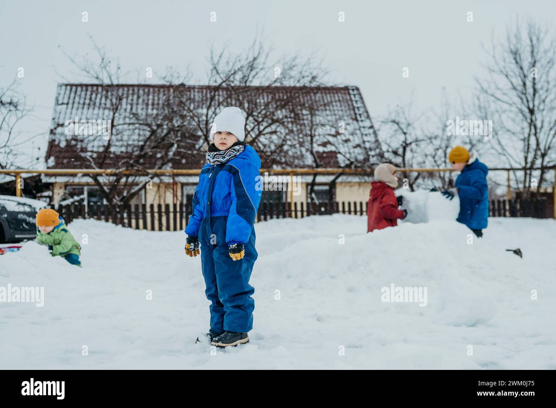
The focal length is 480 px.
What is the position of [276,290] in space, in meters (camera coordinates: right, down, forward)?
(-0.02, 0.95, 5.30)

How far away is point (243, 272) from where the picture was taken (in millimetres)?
3168

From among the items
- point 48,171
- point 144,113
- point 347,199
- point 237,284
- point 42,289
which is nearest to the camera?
point 237,284

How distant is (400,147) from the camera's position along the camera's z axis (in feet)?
47.4

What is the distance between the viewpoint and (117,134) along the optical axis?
13.5m

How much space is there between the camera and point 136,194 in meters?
13.6

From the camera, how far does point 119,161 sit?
13.8 meters

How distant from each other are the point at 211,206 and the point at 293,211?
9.46 meters

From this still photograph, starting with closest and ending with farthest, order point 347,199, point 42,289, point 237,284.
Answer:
point 237,284 → point 42,289 → point 347,199

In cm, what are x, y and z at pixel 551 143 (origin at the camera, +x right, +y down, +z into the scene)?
(719, -160, 1263)

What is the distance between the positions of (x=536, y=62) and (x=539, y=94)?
95 centimetres

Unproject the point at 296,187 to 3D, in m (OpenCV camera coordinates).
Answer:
(0.53, -0.49, 13.98)

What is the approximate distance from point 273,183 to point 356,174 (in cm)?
237

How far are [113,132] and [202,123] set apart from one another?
2.61 m

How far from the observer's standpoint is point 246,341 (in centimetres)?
323

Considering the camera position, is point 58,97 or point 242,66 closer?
point 242,66

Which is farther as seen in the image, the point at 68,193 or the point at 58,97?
the point at 58,97

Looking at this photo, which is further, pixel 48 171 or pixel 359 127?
pixel 359 127

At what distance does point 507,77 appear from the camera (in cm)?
1309

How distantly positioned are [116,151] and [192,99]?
101 inches

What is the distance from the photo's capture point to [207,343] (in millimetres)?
3211

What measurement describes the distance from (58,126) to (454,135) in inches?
483

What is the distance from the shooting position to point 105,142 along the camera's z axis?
48.5 ft
